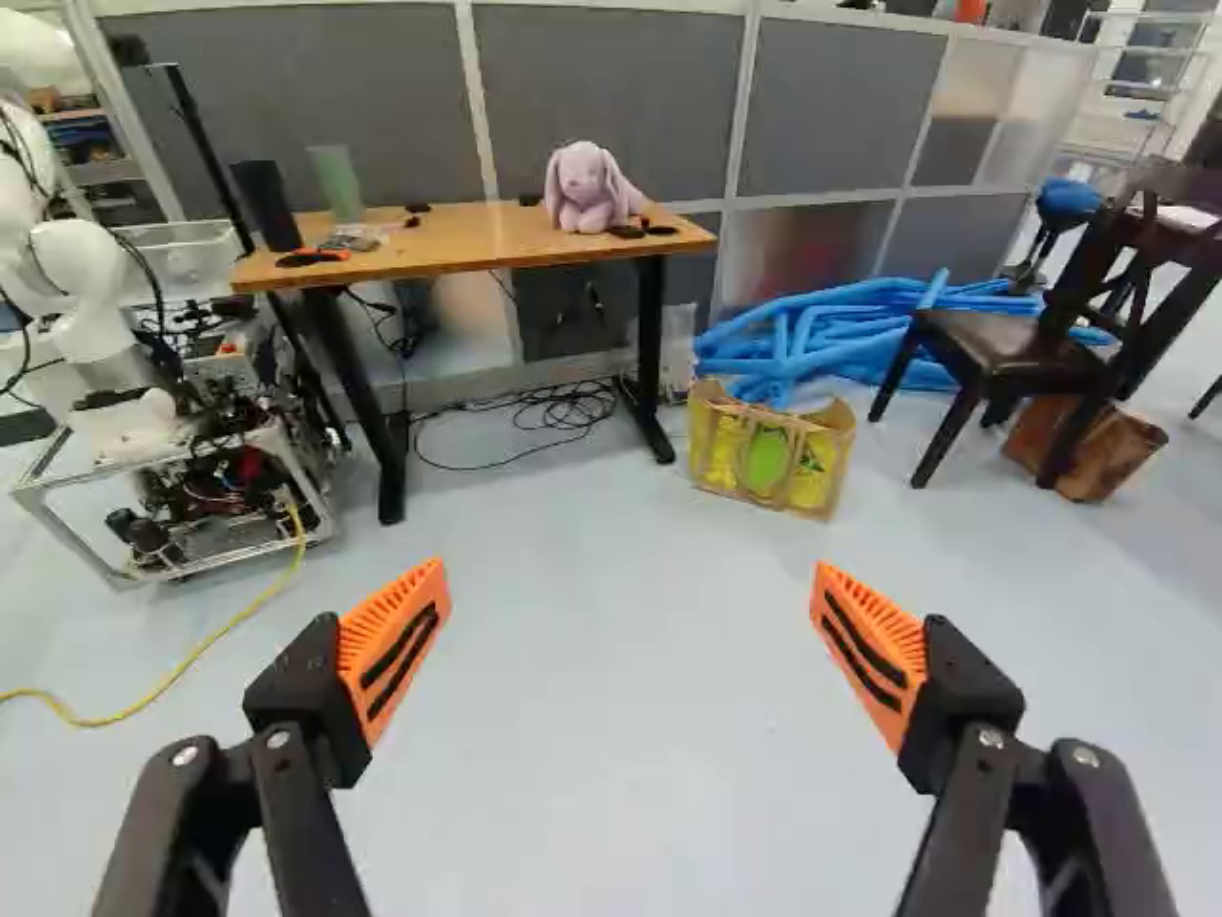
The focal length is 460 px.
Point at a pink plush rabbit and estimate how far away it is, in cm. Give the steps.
Pixel: (589, 188)
Endpoints: (552, 223), (620, 166)
Apparent span = √((620 - 552)² + (223 - 166)²) = 89 px
True span ≈ 21.1 cm
Depth = focal length · true span / apparent span = 460 · 21.1 / 89 = 109.1 cm
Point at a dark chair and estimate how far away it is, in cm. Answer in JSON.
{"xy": [993, 344], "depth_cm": 131.4}
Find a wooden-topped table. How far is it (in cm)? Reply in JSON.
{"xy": [449, 251], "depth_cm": 103.6}
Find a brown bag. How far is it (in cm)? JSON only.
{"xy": [1087, 453], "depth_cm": 140.6}
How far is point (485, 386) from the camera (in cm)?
185.8
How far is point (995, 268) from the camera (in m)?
2.404
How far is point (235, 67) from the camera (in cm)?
109.9
